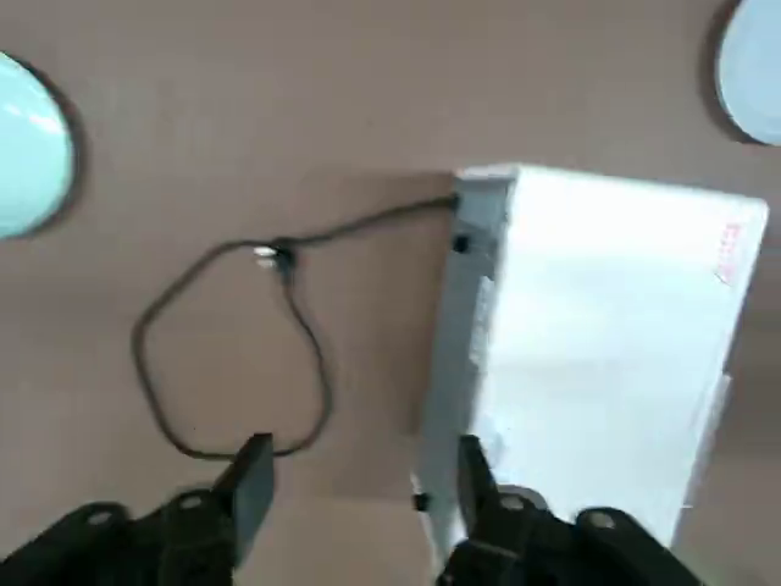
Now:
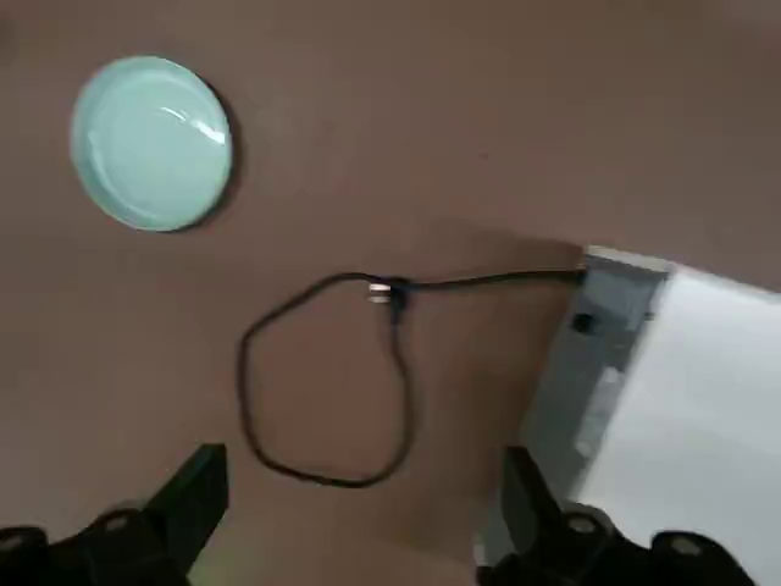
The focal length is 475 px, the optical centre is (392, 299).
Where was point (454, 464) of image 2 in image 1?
[379, 411]
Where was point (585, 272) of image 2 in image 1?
[458, 196]
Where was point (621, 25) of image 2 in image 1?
out of view
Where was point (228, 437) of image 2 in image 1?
[146, 438]
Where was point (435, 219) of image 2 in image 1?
[303, 170]
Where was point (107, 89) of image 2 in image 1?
out of view
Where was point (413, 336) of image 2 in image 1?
[309, 293]
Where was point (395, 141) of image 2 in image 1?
[244, 96]
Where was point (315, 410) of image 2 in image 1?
[229, 390]
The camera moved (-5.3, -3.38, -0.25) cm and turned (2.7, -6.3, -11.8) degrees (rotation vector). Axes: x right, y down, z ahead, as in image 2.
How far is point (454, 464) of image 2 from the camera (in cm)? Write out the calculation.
In image 1: (379, 411)
Lens distortion: small
Without the rotation = (379, 411) rotated by (-2.7, 6.3, 11.8) degrees = (406, 435)
Parallax in x = 406 - 454 = -48 px
Pixels from centre = 406 - 392 = 14 px
Depth = (focal length * move right - pixels from centre * move ahead) / parallax = (475 * (-5.3) - 14 * (-0.25)) / (-48) = (-2517.5 - (-3.5)) / (-48) = -2514 / (-48) = 52.4 cm
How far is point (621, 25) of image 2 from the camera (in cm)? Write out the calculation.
In image 1: out of view, so can't triangulate
Depth by eye ~ 42.6 cm
